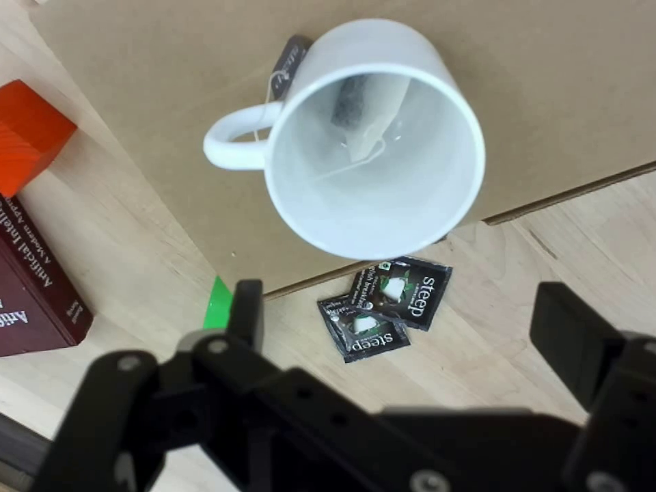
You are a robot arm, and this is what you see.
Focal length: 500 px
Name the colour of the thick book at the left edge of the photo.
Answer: The book is dark maroon.
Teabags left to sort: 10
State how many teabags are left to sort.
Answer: There are 10 teabags left to sort.
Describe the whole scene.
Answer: A mug with a teabag inside rests on a piece of cardboard on a light wooden surface, with torn tea packets nearby. A thick book and an orange-red block are at the left, and a bit of something green shows near the cardboard. Black gripper parts fill the bottom of the view.
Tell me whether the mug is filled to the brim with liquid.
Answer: No, it isn't.
From the camera's point of view, is the teabag at pixel column 380, row 106 more than 9 centimetres away? Yes or no?
Answer: yes
For the surface at column 539, row 168 and the surface at column 297, row 411, how much farther from the camera is the first? [cm]
Answer: 19.2
depth from camera for the surface at column 460, row 199
[cm]
Answer: 19.3
